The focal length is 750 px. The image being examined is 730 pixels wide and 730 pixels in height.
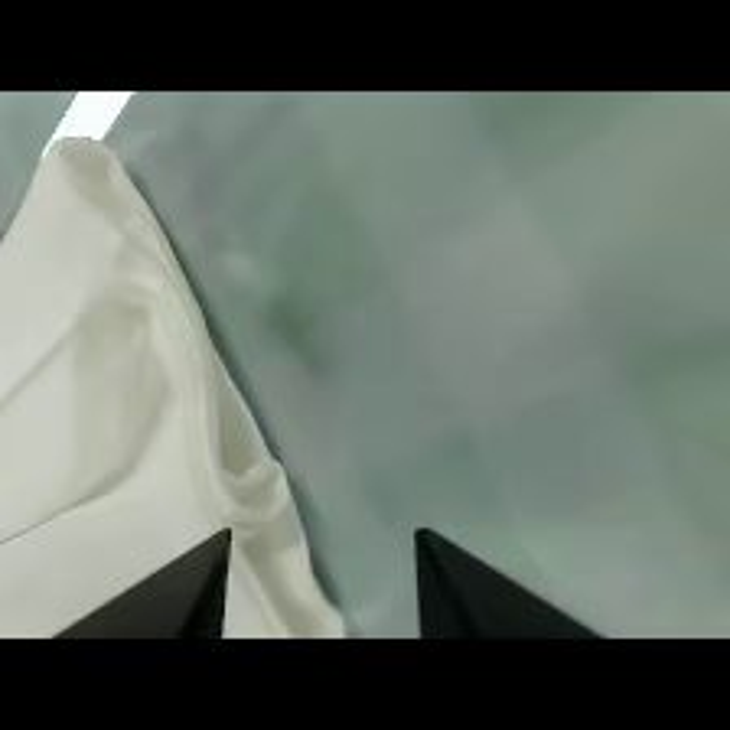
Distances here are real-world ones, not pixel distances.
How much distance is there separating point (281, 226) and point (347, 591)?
0.395ft

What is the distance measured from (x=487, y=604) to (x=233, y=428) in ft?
0.43

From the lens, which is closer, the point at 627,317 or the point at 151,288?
the point at 627,317

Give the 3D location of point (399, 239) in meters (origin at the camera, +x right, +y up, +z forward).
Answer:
(0.021, 0.043, 0.194)

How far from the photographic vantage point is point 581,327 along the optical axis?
170mm

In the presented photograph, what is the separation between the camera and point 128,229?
259 mm

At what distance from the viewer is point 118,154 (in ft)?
0.85

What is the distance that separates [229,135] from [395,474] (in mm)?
112

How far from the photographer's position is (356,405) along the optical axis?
223 mm

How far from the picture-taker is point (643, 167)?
5.95 inches

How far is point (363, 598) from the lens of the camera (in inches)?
9.64

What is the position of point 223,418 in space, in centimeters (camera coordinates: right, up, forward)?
(-3.2, -0.5, 25.7)

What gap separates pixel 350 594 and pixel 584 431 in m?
0.10

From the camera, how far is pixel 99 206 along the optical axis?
0.26 m

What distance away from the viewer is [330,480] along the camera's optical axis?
240 millimetres

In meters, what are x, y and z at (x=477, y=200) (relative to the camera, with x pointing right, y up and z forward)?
(0.038, 0.049, 0.177)

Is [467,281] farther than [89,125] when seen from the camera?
No

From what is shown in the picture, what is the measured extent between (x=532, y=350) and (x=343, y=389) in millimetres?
63

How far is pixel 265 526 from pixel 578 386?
124mm

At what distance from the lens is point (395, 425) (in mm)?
215
